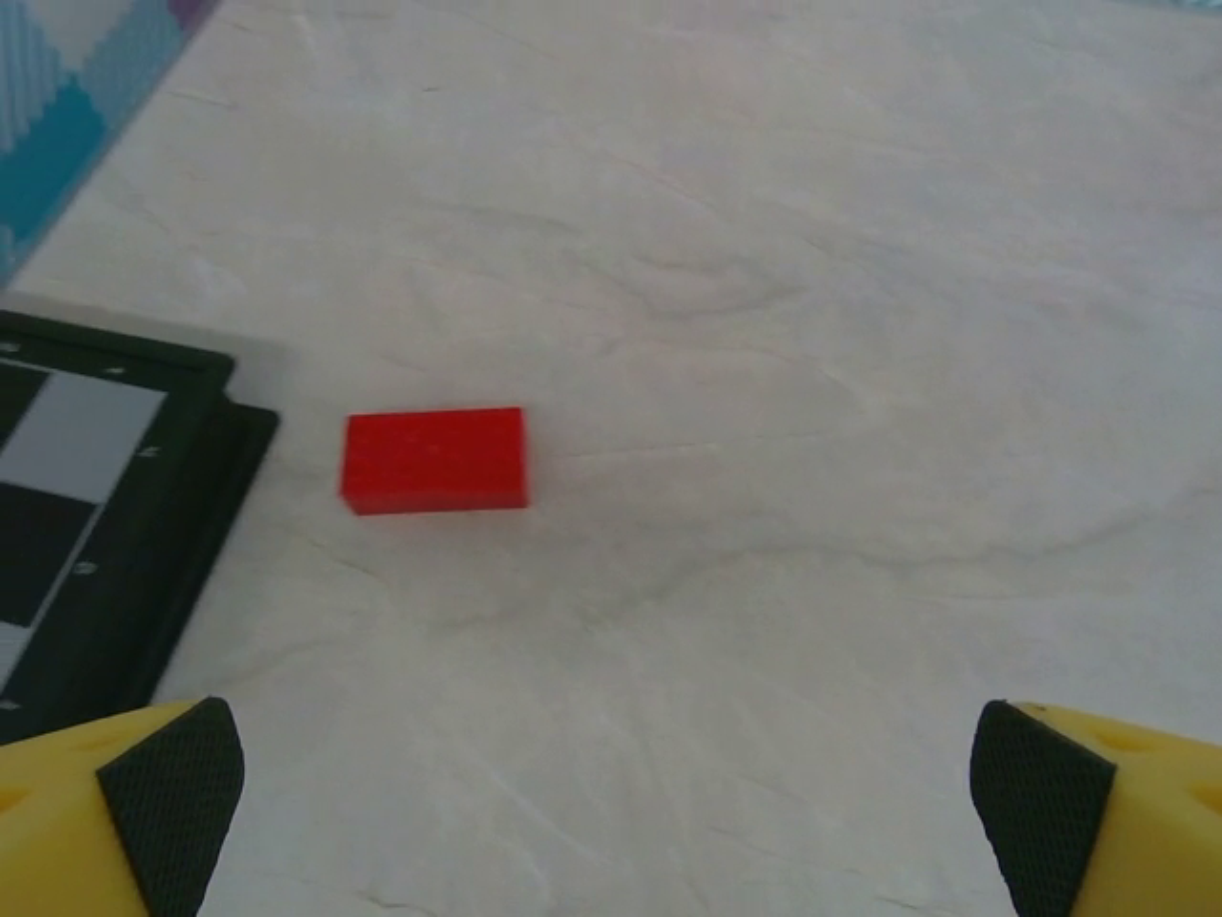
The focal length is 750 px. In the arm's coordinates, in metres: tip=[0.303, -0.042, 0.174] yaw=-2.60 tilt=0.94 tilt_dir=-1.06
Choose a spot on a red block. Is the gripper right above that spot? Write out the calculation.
Red block: at (434, 459)
Going straight down, the gripper lands at: (579, 808)
Error right in the image ≈ -0.051 m
Error up in the image ≈ 0.109 m
Image right, in the arm's axes = (cos(yaw), sin(yaw)) = (cos(-2.60), sin(-2.60)) = (-0.857, -0.516)
Image up, in the arm's axes = (-sin(yaw), cos(yaw)) = (0.516, -0.857)
Move = error right × image right + error up × image up = -0.051 × (-0.857, -0.516) + 0.109 × (0.516, -0.857) = (0.100, -0.067) m
New position = tip + move = (0.303, -0.042) + (0.100, -0.067) = (0.403, -0.109) m
Distance to move = √(0.100² + (-0.067)²) = 0.120 m
Lined up (within 0.02 m)? 0.120 ≥ 0.02, so no
